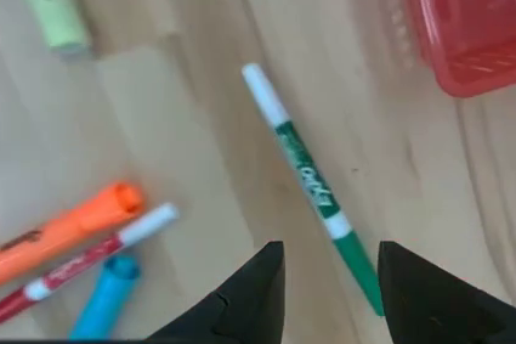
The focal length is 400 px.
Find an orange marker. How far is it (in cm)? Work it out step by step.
Location: (115, 204)
Edge pixels: (25, 233), (41, 264)
Span in the image = √((41 − 25)² + (264 − 233)²) = 35 px
True span ≈ 1.7 cm
Depth = focal length × true span ÷ span in the image = 400 × 1.7 ÷ 35 = 19.4 cm
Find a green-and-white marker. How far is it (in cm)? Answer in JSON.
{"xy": [347, 244], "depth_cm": 18.8}
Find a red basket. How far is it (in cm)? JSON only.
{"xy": [515, 22], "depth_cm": 17.4}
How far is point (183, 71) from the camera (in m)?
0.19
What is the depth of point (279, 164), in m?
0.19
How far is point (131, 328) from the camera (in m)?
0.21
